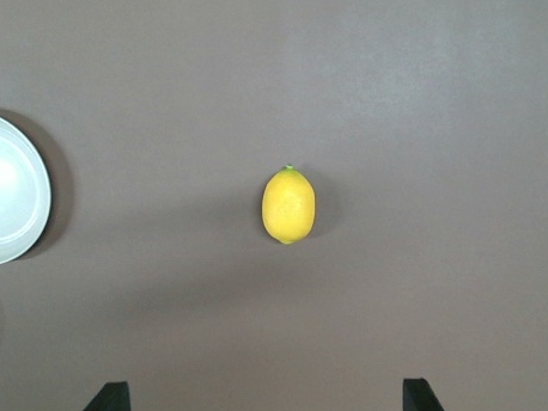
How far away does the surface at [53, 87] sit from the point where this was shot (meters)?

0.59 meters.

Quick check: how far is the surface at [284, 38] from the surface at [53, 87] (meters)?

0.29 meters.

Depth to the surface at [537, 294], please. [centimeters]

57 centimeters.

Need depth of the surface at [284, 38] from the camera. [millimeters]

548 millimeters.

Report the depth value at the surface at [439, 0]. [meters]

0.52 meters.

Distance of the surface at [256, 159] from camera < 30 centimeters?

No.

